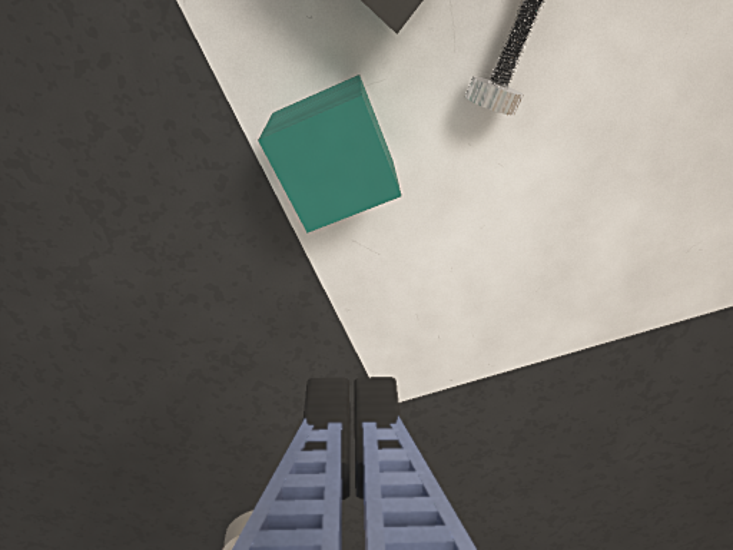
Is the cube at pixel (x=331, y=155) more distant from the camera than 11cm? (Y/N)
Y
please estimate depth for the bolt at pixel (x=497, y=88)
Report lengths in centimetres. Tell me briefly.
20.6cm from the camera.
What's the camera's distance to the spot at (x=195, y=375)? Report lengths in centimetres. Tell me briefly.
Depth: 31.7cm.
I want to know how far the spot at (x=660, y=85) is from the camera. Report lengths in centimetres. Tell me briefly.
That's 23.0cm.
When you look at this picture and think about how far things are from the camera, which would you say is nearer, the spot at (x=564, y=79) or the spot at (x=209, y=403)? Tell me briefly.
The spot at (x=564, y=79), it seems.
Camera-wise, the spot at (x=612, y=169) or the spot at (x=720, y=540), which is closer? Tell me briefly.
The spot at (x=612, y=169), I think.
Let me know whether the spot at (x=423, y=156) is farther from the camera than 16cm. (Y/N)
Y
